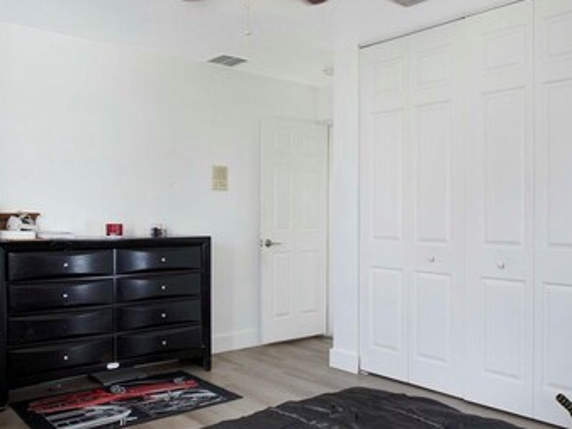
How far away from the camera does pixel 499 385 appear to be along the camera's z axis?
3450 mm

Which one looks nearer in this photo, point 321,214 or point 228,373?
point 228,373

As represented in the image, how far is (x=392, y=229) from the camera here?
13.5ft

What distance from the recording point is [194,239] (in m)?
4.41

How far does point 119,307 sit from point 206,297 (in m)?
0.69

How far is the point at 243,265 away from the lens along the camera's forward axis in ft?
17.2

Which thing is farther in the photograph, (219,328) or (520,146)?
(219,328)

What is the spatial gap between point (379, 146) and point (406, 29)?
0.89 m

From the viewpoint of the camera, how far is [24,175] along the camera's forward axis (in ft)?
13.4

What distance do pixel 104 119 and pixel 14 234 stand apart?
3.89ft

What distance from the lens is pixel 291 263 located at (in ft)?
18.0

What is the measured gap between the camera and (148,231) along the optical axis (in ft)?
15.3

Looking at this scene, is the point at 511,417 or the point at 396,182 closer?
the point at 511,417

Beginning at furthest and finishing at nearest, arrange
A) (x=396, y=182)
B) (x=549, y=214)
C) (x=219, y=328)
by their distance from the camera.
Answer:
(x=219, y=328)
(x=396, y=182)
(x=549, y=214)

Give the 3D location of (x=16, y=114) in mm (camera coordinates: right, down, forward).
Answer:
(-1933, -725, 4047)

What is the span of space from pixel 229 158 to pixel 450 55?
2.29 metres

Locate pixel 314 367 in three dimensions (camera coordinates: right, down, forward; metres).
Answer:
(0.25, 1.26, 4.58)

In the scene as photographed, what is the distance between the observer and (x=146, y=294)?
13.7 feet

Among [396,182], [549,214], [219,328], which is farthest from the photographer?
[219,328]

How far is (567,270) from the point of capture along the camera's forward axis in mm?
3110

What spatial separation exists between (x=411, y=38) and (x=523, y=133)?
117cm

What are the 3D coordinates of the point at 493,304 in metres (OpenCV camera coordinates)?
(1.34, 0.58, 3.48)

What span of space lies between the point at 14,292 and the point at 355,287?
2435 mm
